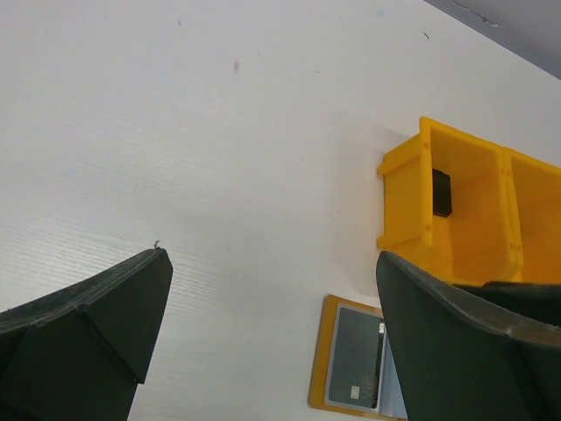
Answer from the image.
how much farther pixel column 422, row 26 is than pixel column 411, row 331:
0.46 m
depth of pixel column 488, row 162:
0.43 m
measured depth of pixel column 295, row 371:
0.34 m
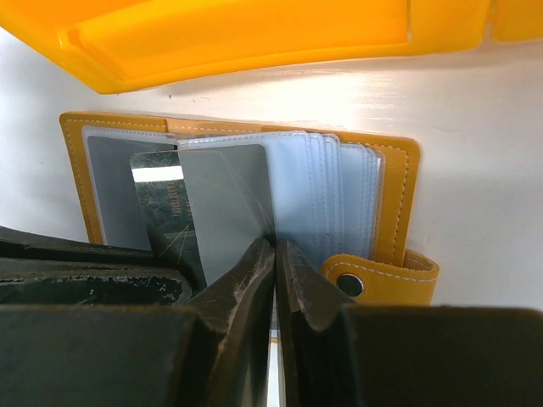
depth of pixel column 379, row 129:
0.13 m
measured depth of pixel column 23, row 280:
0.13 m
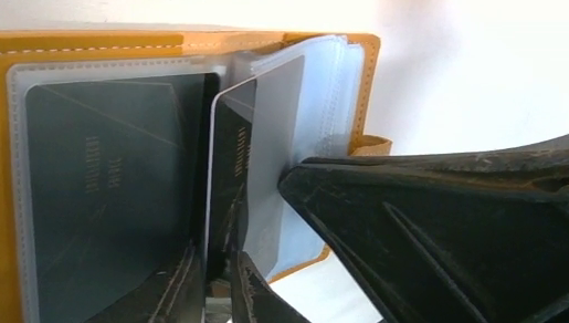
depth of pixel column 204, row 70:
0.13 m
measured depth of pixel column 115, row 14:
0.11 m
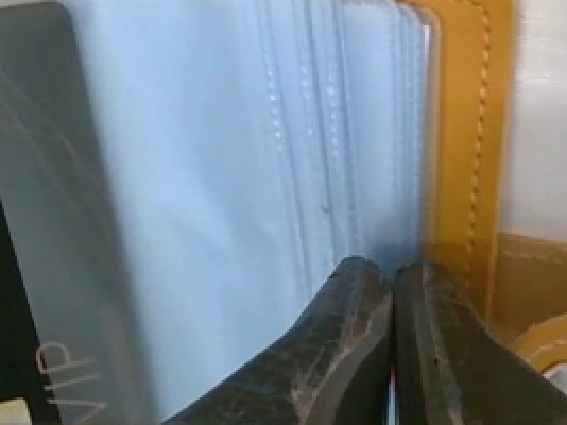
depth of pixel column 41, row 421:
0.18 m
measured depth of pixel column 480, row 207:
0.15 m
